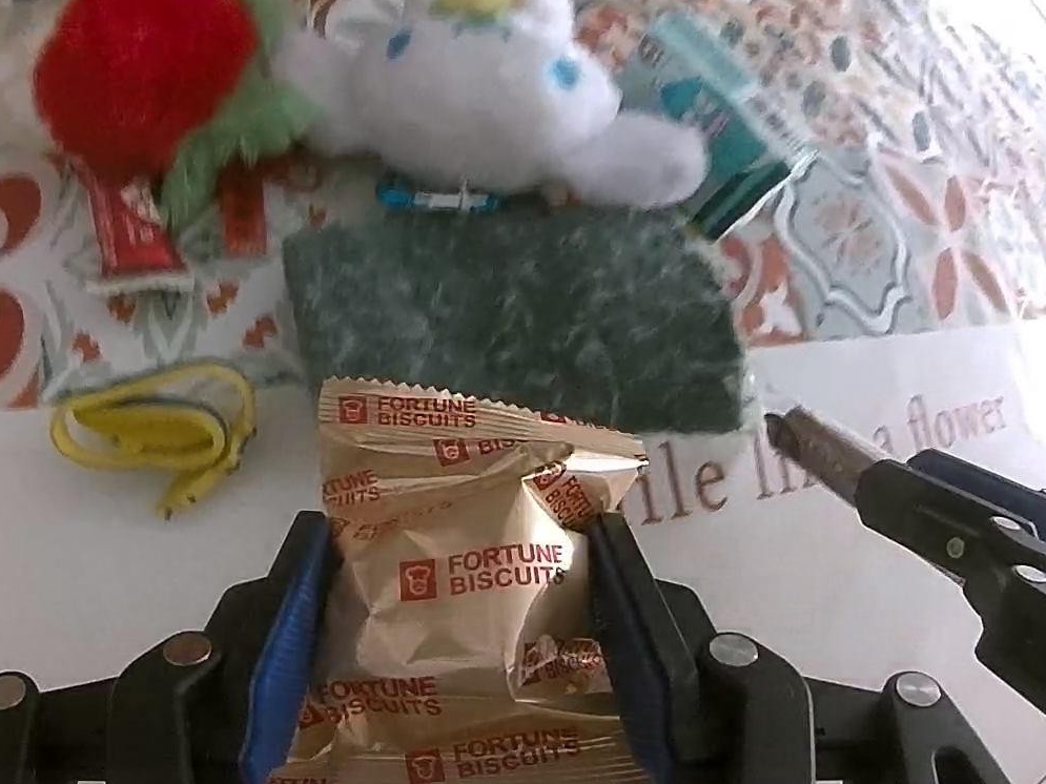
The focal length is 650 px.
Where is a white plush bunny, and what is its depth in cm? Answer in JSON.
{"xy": [479, 95], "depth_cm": 17.0}
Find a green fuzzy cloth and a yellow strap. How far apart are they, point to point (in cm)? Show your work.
Green fuzzy cloth: pixel (579, 312), depth: about 17.9 cm
Yellow strap: pixel (136, 427), depth: about 15.9 cm
Offset in the image plane: about 12.5 cm
Depth offset = 17.9 - 15.9 = 2.0 cm
Total distance = sqrt(offset in the image plane^2 + depth offset^2) = sqrt(12.5^2 + 2.0^2) = 12.7 cm
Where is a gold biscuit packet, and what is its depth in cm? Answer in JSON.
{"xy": [463, 687], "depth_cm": 9.0}
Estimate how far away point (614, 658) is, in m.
0.091
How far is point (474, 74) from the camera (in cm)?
16.9
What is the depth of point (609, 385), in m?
0.170
